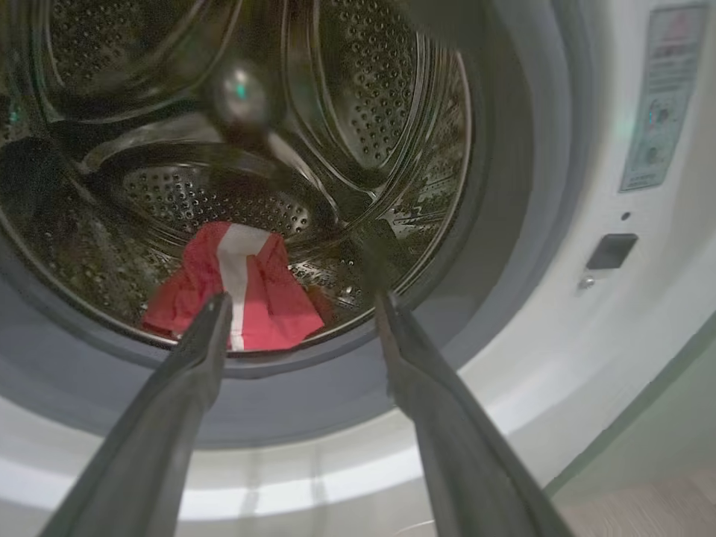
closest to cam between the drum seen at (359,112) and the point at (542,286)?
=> point at (542,286)
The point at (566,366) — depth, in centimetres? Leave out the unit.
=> 27.1
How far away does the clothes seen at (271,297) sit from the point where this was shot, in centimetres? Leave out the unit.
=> 31.9
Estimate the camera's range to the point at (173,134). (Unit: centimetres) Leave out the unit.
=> 44.7
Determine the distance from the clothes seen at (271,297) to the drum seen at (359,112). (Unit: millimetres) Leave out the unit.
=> 312
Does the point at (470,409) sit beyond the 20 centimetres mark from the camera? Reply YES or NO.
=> NO
